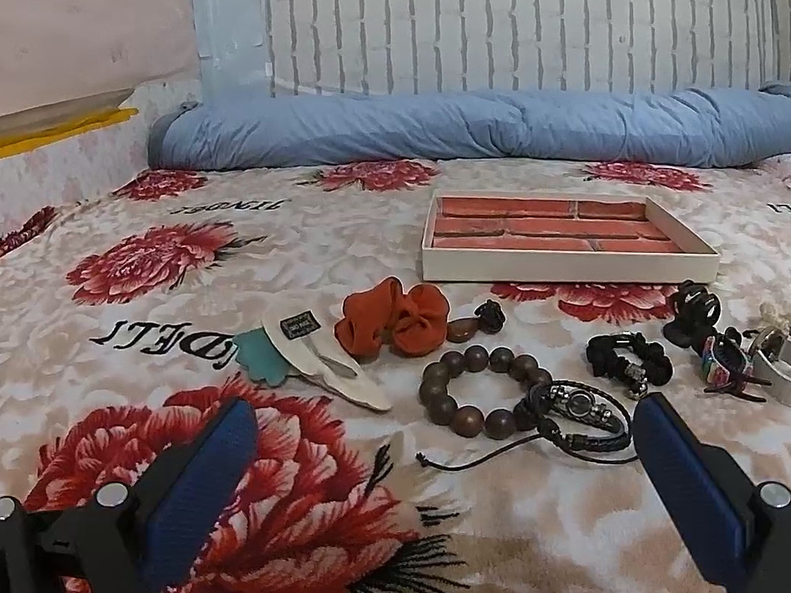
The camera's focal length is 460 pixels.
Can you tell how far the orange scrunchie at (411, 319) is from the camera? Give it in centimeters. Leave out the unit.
34.4
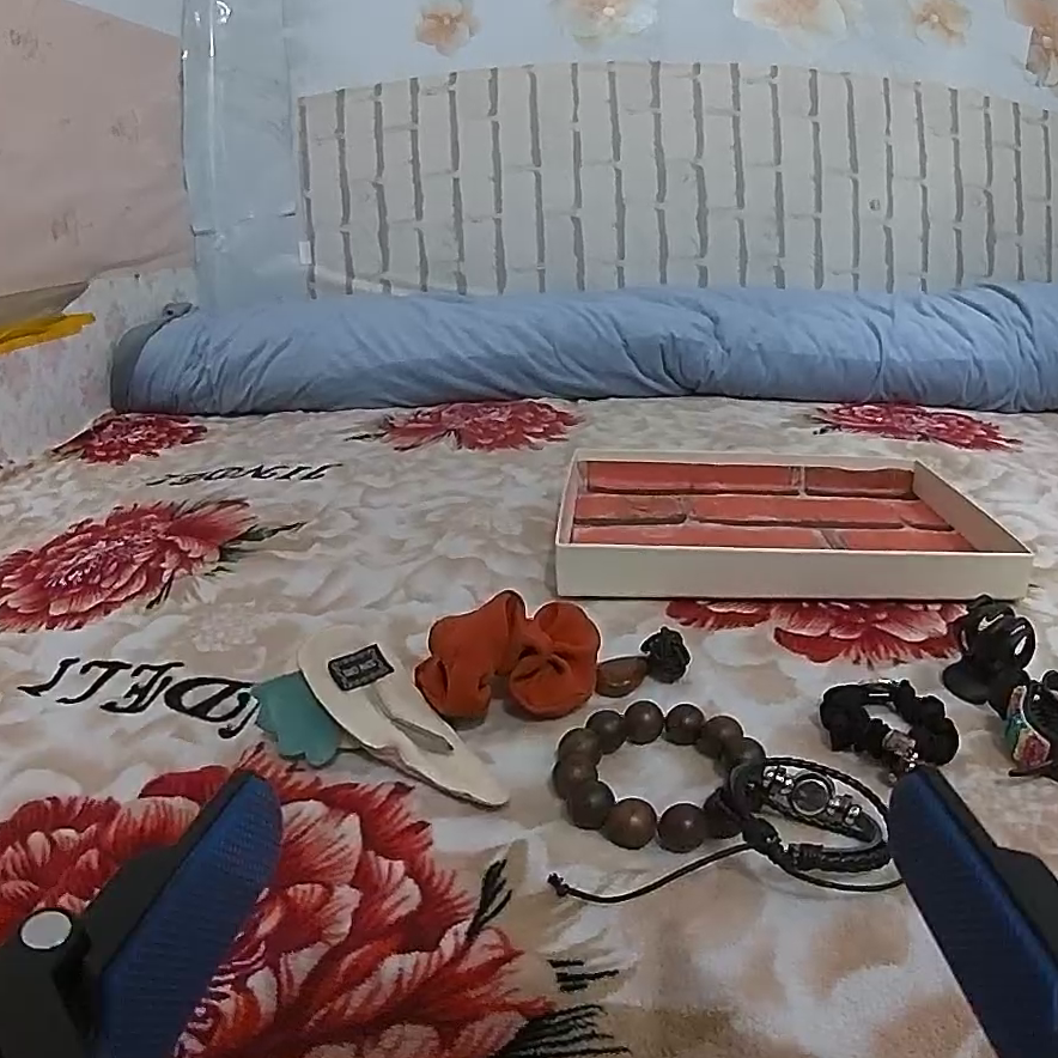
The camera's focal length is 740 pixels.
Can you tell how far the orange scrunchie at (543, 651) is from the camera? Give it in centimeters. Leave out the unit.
34.3
